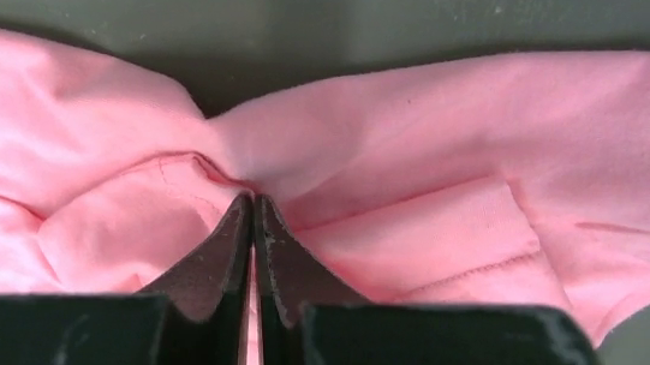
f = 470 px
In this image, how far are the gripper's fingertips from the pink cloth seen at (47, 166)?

about 3.1 inches

